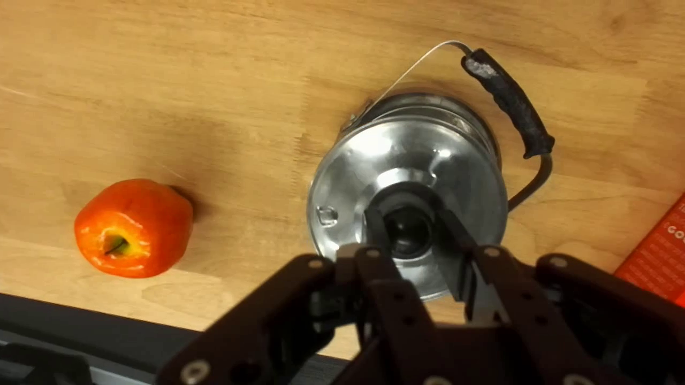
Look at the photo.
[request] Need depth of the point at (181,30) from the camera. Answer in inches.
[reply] 11.8 in
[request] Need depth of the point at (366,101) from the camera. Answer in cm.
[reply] 30.1 cm
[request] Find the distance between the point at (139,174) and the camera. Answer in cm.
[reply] 34.8 cm
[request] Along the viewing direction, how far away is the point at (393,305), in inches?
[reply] 3.7 in
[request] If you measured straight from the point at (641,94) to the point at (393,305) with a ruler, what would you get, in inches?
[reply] 11.4 in
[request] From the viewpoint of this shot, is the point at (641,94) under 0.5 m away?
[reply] yes
